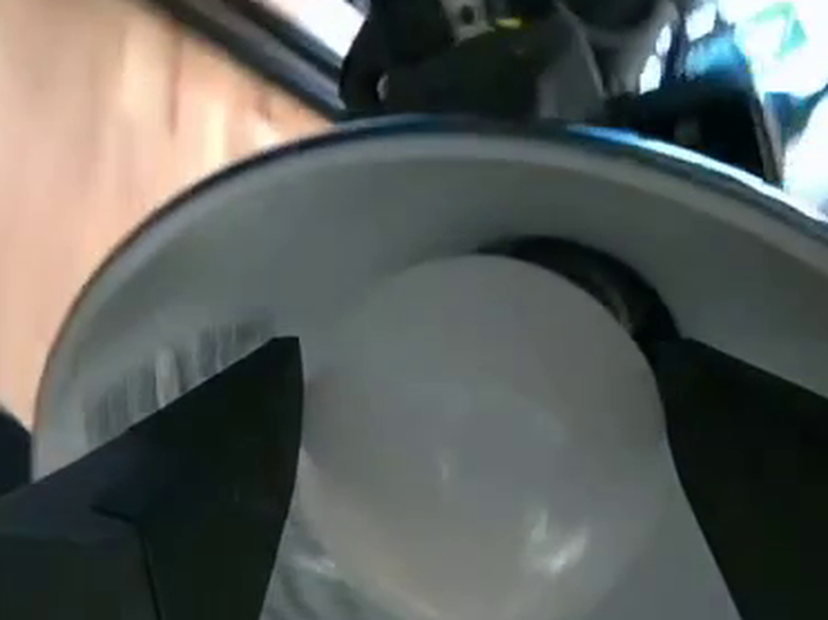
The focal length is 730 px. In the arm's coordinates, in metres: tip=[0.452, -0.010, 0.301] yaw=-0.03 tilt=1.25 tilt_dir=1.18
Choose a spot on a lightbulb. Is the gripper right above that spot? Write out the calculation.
Lightbulb: at (472, 398)
Spot straight below the gripper: (489, 373)
Gap right in the image ≈ -0.001 m
Gap up in the image ≈ -0.003 m
Image right, in the arm's axes = (cos(yaw), sin(yaw)) = (cos(-0.03), sin(-0.03)) = (1.000, -0.030)
Image up, in the arm's axes = (-sin(yaw), cos(yaw)) = (0.030, 1.000)
Move = gap right × image right + gap up × image up = -0.001 × (1.000, -0.030) + (-0.003) × (0.030, 1.000) = (-0.001, -0.003) m
New position = tip + move = (0.452, -0.010) + (-0.001, -0.003) = (0.451, -0.013) m
Length of the move = √((-0.001)² + (-0.003)²) = 0.003 m
Lined up (within 0.02 m)? 0.003 < 0.02, so yes
